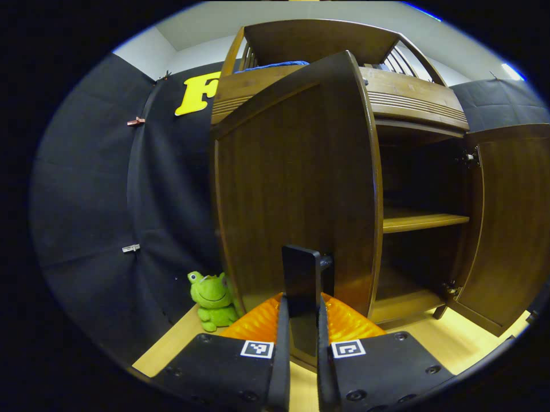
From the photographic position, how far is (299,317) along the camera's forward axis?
0.346 feet

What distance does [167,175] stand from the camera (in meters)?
0.759

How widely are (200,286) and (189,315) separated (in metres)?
0.215

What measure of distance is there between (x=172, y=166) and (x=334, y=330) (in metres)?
0.908

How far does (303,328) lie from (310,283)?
0.161 feet

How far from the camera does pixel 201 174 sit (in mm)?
758

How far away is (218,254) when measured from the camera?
793 mm

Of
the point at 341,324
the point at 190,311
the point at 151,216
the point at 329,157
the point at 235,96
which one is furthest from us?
the point at 151,216

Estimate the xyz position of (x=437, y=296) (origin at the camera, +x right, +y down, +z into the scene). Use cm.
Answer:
(45.2, 29.7, 30.0)

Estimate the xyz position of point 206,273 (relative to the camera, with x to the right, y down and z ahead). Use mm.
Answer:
(-349, 373, 806)

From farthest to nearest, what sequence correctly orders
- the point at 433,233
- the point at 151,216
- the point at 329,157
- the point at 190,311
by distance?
the point at 151,216 > the point at 190,311 > the point at 433,233 > the point at 329,157

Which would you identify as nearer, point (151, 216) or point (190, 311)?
point (190, 311)

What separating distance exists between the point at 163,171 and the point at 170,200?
16.2 centimetres

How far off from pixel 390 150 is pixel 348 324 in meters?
0.680

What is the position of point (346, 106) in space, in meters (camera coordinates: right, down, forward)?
(0.049, -0.083, 0.107)

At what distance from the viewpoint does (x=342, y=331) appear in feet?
0.227

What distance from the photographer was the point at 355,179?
0.113 meters

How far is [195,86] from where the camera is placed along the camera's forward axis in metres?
0.731

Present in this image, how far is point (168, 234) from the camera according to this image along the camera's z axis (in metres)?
0.783

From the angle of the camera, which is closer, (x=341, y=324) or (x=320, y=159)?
(x=341, y=324)

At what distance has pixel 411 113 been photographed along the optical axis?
0.236 metres

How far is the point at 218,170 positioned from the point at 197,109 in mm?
699
